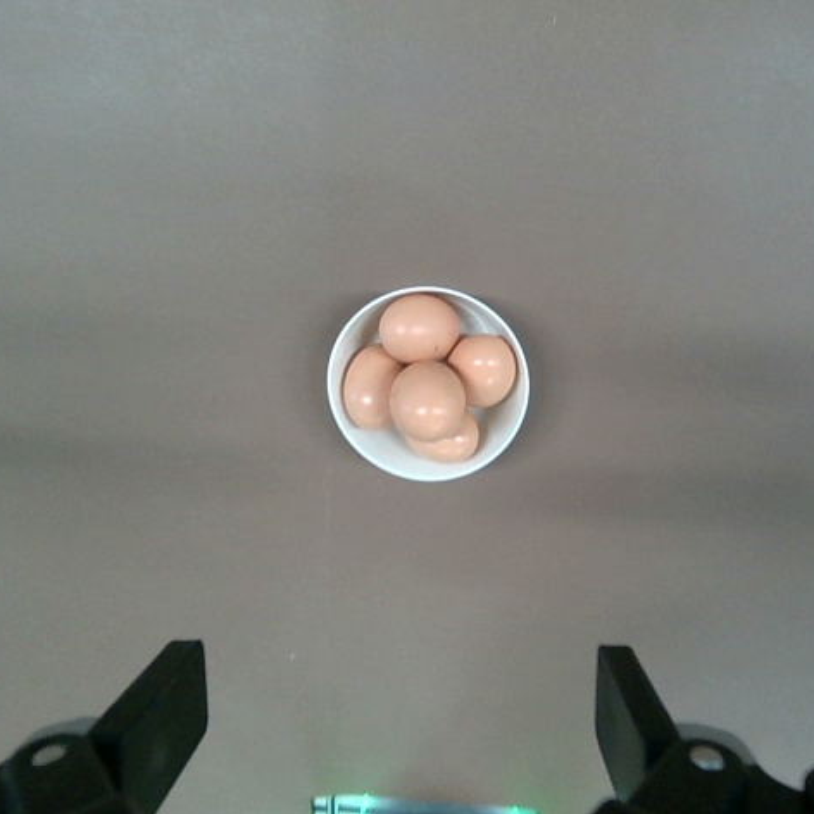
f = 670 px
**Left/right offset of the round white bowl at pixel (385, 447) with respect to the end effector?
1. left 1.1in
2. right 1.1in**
1

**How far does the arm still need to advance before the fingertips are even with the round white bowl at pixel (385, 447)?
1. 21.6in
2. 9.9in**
2

